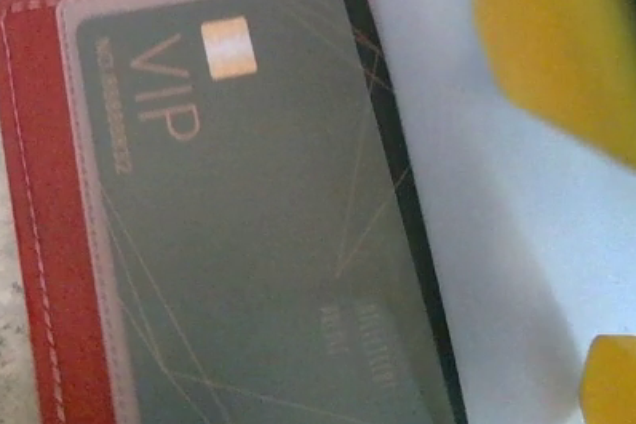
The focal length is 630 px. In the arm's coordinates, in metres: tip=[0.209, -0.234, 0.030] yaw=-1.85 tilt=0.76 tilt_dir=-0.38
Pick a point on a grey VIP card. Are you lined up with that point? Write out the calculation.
Grey VIP card: at (294, 373)
Going straight down, the gripper lands at: (264, 367)
Gap right in the image ≈ 0.006 m
Gap up in the image ≈ -0.002 m
Image right, in the arm's axes = (cos(yaw), sin(yaw)) = (cos(-1.85), sin(-1.85)) = (-0.276, -0.961)
Image up, in the arm's axes = (-sin(yaw), cos(yaw)) = (0.961, -0.276)
Move = gap right * image right + gap up * image up = 0.006 * (-0.276, -0.961) + (-0.002) * (0.961, -0.276) = (-0.004, -0.005) m
Target = tip + move = (0.209, -0.234) + (-0.004, -0.005) = (0.205, -0.239) m
Length of the move = sqrt((-0.004)^2 + (-0.005)^2) = 0.006 m
Lined up (within 0.02 m)? 0.006 < 0.02, so yes
